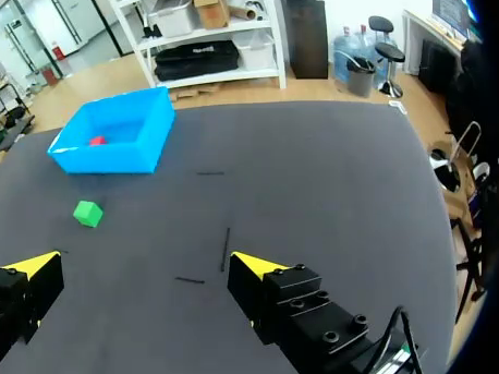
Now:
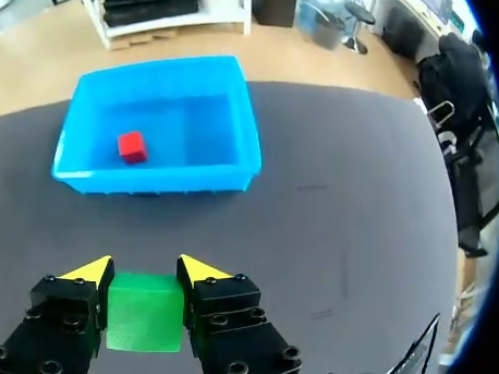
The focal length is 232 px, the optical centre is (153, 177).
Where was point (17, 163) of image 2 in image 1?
[43, 157]
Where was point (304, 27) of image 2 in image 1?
[339, 77]
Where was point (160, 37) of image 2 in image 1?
[204, 92]
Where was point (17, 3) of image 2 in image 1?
[88, 50]
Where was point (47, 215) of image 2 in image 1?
[46, 185]
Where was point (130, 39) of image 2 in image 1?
[178, 93]
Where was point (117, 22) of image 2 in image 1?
[166, 76]
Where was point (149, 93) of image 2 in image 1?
[123, 116]
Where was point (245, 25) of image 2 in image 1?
[281, 79]
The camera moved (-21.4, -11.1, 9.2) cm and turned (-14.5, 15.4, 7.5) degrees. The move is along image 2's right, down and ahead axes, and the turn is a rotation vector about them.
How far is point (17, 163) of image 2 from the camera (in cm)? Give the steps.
Same point in image 1: (43, 157)
Lens distortion: too large to triangulate
Estimated depth ≈ 36.7 cm
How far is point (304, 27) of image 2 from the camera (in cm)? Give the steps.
Same point in image 1: (339, 77)
Lens distortion: too large to triangulate
Estimated depth ≈ 127.7 cm
